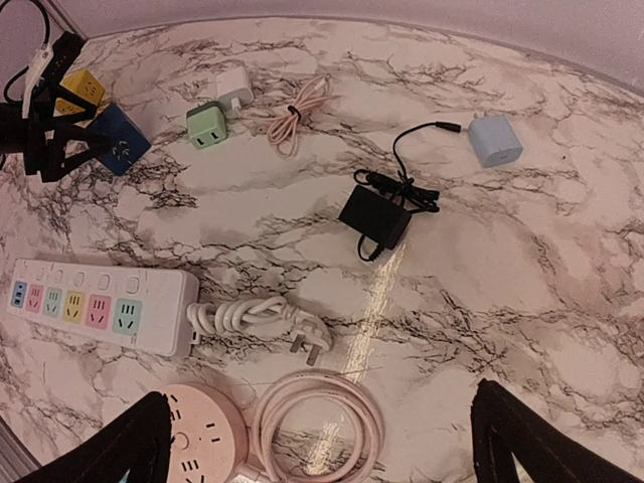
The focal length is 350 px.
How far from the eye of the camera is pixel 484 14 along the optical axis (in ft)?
1.158

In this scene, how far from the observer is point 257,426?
0.853ft

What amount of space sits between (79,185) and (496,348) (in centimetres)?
53.3

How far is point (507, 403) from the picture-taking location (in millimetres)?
73

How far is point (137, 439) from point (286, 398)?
0.217 meters

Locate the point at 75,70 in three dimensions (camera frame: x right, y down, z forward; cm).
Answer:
(-49.8, -35.3, 55.0)

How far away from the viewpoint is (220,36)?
1.517ft

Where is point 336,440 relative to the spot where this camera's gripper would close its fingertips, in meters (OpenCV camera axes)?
(0.017, 0.111, 0.156)

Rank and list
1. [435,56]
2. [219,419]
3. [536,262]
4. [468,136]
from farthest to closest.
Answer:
1. [435,56]
2. [468,136]
3. [536,262]
4. [219,419]

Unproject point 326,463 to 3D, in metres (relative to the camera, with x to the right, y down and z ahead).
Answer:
(0.010, 0.183, 0.243)

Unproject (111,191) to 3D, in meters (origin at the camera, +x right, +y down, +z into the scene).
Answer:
(-0.259, -0.061, 0.390)

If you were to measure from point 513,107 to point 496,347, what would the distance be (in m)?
0.258

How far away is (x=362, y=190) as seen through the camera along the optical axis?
11.14 inches

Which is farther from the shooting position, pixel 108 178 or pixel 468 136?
pixel 108 178

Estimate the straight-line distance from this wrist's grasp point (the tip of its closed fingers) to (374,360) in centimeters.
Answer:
18.6

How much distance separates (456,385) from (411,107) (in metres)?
0.279

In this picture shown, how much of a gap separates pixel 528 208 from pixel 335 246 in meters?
0.188

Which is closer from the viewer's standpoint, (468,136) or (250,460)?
(250,460)

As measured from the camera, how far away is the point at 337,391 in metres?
0.258

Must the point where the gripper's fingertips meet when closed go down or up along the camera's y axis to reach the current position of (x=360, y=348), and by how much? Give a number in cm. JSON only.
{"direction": "down", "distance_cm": 3.7}

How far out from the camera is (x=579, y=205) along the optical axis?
0.897 ft

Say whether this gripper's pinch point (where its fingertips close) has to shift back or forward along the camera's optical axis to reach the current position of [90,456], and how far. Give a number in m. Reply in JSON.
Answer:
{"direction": "back", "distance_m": 0.040}

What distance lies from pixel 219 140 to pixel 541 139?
0.357m

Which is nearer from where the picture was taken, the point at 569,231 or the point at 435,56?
the point at 569,231

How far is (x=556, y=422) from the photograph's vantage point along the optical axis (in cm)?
21.5

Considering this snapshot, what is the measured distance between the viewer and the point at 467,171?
1.013ft

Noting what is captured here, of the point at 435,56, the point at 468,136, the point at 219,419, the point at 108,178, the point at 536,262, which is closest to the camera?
the point at 219,419
